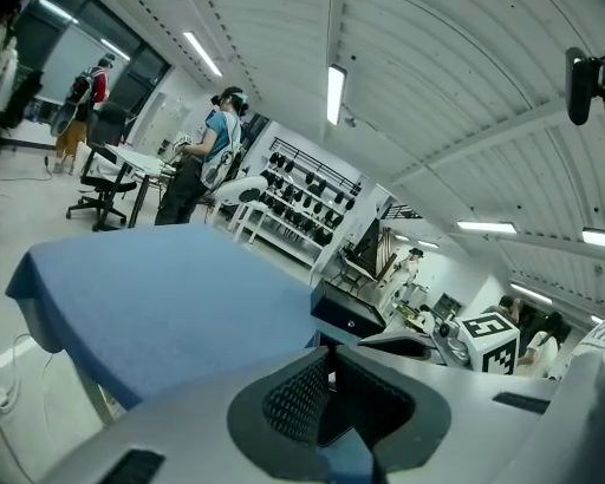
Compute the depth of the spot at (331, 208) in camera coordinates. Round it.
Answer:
~357 cm
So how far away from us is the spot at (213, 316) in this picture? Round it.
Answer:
~31 cm
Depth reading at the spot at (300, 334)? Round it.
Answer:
~38 cm
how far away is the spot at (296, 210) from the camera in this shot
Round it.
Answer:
~352 cm
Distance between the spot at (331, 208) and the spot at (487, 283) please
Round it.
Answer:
~428 cm
